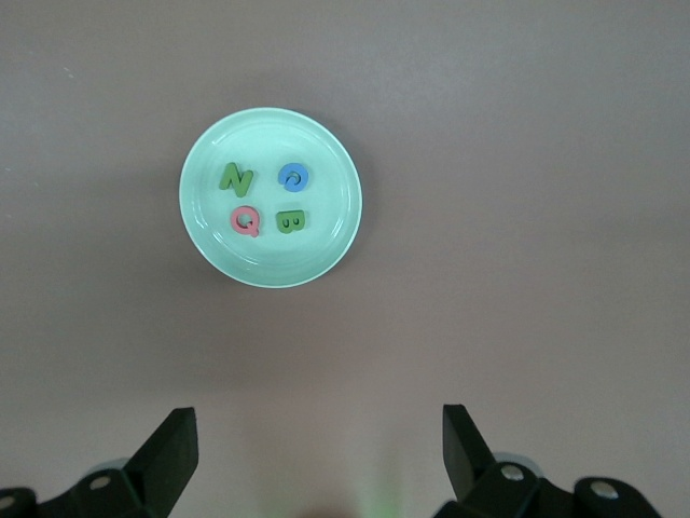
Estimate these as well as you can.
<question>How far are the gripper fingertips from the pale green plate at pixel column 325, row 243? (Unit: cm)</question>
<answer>Approximately 33.5 centimeters</answer>
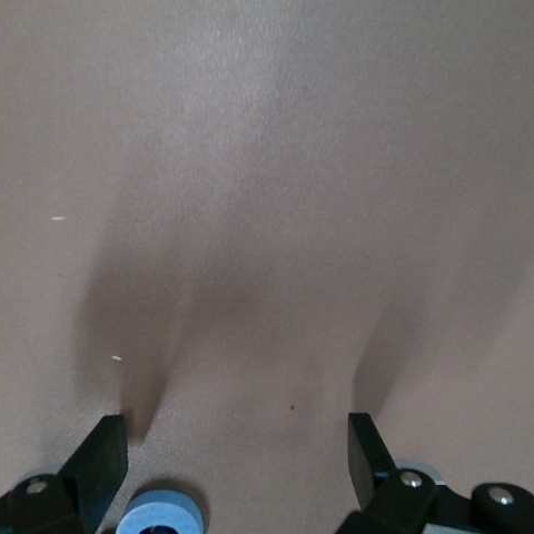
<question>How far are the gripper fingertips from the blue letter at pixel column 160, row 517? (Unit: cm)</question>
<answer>Approximately 4.1 centimeters</answer>
